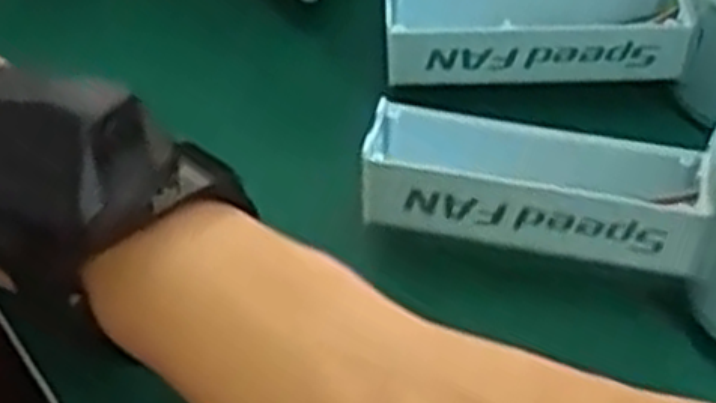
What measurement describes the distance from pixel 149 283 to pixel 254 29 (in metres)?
0.171

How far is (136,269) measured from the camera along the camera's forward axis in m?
0.275

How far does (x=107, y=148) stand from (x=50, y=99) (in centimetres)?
1.6

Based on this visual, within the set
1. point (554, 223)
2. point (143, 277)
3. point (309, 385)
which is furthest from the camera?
point (554, 223)

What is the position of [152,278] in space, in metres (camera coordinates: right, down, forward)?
(-0.048, 0.018, 0.274)

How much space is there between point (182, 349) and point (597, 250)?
0.123m

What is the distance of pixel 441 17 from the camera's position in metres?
0.360

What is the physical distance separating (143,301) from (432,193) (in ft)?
0.297

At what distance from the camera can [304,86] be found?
410 millimetres

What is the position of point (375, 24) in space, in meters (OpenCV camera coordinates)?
(0.006, -0.061, 0.391)

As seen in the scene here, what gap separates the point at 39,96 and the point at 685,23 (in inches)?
7.97

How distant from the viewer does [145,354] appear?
277 mm

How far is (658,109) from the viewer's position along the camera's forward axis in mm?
383

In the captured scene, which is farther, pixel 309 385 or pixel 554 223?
pixel 554 223

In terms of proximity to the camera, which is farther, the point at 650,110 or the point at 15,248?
the point at 650,110

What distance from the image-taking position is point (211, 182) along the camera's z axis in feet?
0.967

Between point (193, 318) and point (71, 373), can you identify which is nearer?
point (193, 318)

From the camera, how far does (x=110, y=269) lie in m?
0.278

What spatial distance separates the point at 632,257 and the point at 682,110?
0.261 ft

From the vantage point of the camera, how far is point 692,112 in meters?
0.376

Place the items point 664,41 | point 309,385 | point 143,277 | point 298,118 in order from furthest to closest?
1. point 298,118
2. point 664,41
3. point 143,277
4. point 309,385

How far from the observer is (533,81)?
37.4cm

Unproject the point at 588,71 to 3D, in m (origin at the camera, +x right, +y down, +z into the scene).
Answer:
(0.075, -0.042, 0.369)
